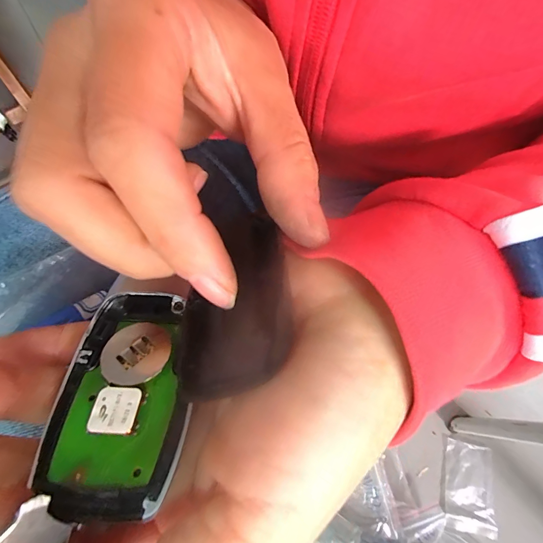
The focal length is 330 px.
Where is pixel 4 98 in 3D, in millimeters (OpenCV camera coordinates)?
(-671, -435, 832)

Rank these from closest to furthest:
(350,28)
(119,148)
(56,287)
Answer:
1. (119,148)
2. (350,28)
3. (56,287)

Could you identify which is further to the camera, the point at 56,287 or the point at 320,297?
the point at 56,287

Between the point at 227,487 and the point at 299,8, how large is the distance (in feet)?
0.51

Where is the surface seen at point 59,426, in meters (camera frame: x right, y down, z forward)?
(-0.055, 0.040, 0.086)

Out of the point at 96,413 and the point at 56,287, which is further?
the point at 56,287

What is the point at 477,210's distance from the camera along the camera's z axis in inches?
3.63

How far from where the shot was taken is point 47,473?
7.8 cm

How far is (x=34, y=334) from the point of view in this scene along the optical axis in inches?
3.96

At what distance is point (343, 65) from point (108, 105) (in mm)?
107

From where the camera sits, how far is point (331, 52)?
0.437 feet

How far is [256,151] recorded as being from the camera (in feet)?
0.30

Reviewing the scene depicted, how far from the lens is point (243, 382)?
75mm

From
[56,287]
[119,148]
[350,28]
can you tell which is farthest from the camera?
[56,287]

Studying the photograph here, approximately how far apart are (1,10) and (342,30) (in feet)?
5.96

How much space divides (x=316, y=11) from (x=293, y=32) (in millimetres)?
13

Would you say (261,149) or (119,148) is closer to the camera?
(119,148)

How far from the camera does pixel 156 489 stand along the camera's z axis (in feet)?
0.25

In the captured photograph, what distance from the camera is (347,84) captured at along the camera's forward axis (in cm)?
14.3

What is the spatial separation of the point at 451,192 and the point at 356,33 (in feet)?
0.24

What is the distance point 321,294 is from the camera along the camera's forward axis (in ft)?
0.28

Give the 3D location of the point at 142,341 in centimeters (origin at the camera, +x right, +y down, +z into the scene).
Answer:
(-3.9, 2.1, 9.9)
